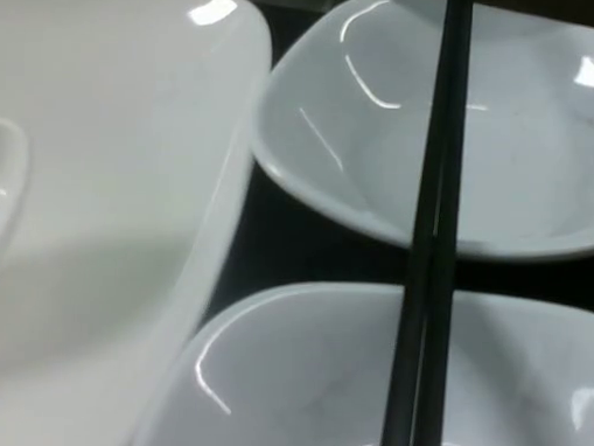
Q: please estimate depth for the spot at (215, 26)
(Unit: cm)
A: The camera is 36.4 cm from the spot at (215, 26).
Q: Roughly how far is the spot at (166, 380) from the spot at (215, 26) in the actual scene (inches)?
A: Just about 6.1 in.
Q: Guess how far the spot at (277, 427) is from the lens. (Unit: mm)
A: Looks like 252 mm.
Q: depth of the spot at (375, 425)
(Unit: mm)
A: The camera is 258 mm from the spot at (375, 425).
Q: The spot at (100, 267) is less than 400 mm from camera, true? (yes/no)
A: yes
